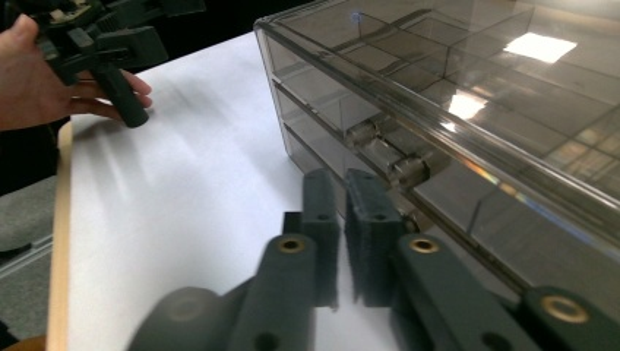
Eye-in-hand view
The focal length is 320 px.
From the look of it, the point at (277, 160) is twenty-five centimetres from the camera.
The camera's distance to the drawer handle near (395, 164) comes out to nine centimetres.
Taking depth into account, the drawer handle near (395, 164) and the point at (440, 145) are two centimetres apart.
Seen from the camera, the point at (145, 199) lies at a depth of twenty-five centimetres.
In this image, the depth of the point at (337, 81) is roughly eleven centimetres.
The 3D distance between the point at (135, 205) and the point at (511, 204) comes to twenty-five centimetres.
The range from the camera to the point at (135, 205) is twenty-five centimetres.
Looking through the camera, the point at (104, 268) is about twenty-one centimetres away.
